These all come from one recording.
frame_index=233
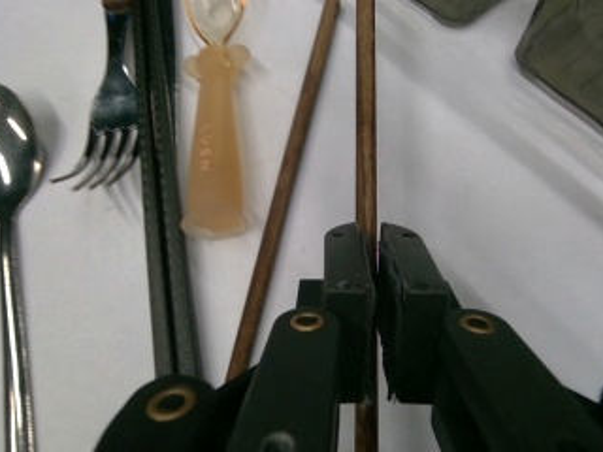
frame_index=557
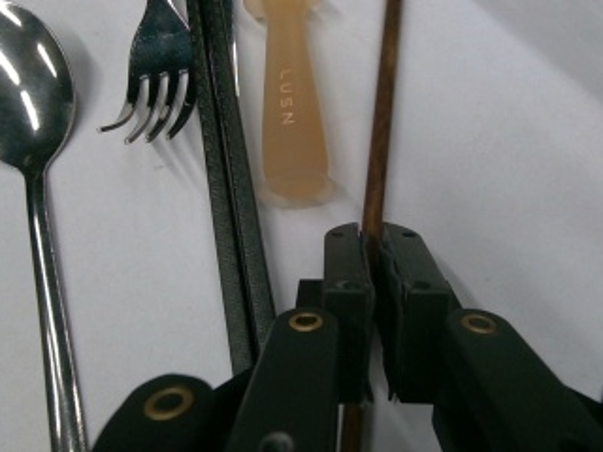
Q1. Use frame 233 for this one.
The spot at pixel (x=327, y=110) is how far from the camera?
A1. It's about 6.3 inches away.

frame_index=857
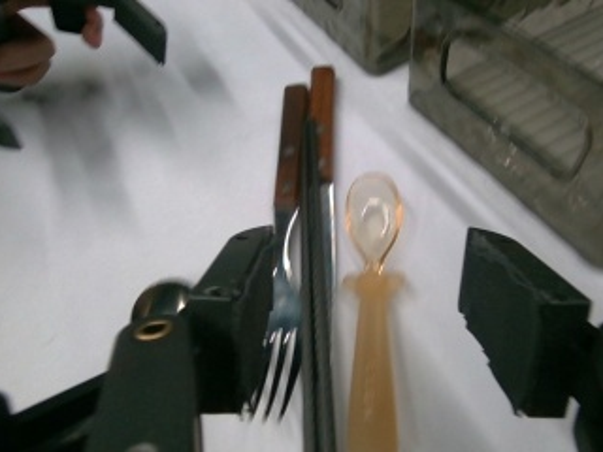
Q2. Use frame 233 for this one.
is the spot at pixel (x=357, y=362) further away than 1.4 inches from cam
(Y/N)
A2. Y

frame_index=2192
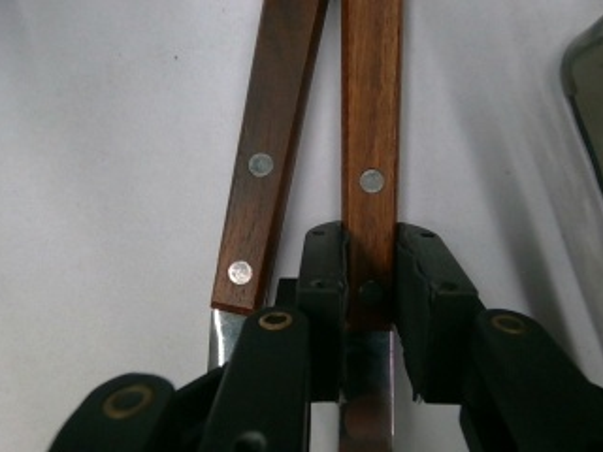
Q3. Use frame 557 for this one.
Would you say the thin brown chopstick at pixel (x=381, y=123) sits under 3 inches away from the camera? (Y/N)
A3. N

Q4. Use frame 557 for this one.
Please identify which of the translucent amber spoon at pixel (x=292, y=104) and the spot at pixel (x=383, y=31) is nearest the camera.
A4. The translucent amber spoon at pixel (x=292, y=104), by the look of it.

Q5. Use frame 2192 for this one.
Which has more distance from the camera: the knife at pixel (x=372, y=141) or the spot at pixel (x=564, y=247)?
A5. It would be the spot at pixel (x=564, y=247).

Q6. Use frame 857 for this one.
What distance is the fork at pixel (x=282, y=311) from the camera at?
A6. Close to 7.2 inches.

